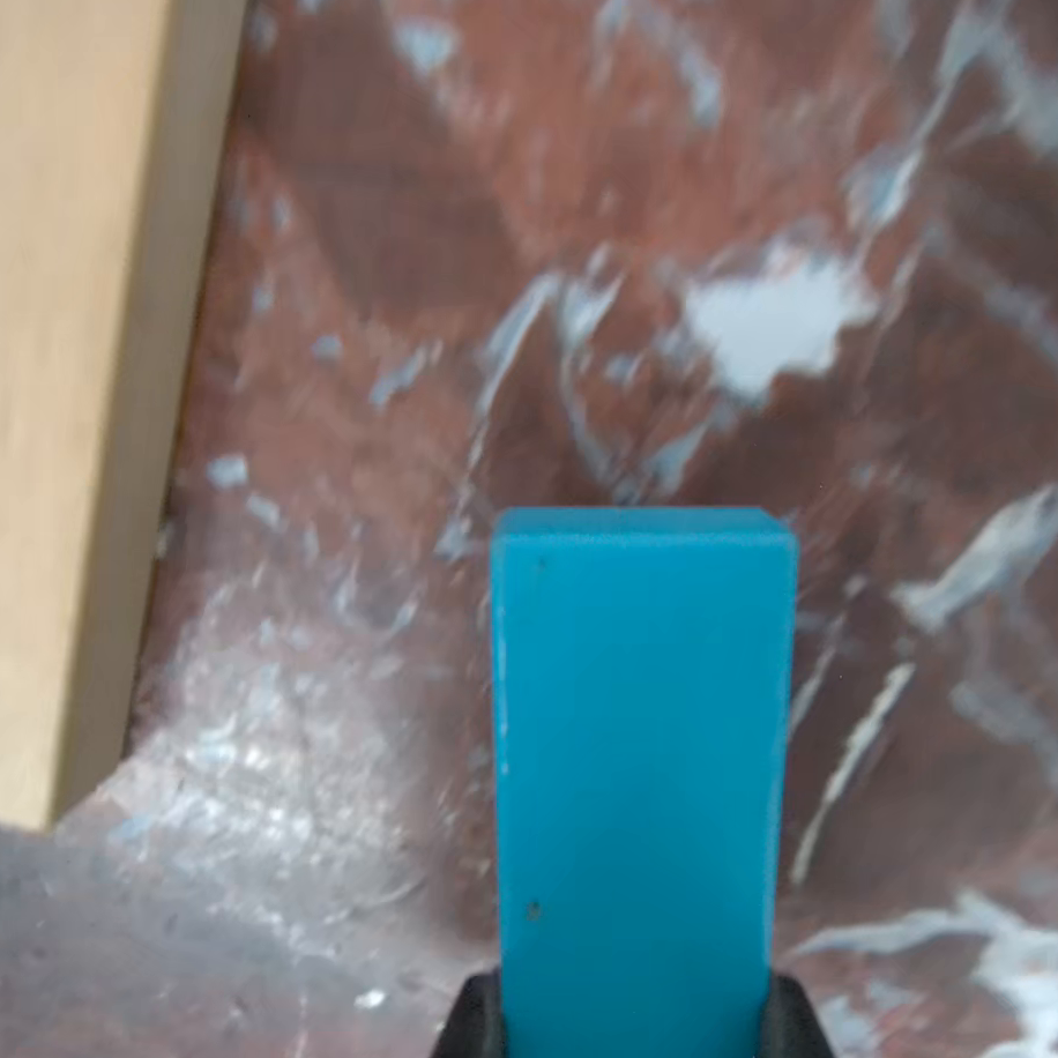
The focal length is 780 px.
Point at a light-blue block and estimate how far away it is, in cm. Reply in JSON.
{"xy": [645, 605], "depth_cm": 7.3}
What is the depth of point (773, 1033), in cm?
8.2
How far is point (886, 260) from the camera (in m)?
0.090
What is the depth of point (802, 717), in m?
0.102
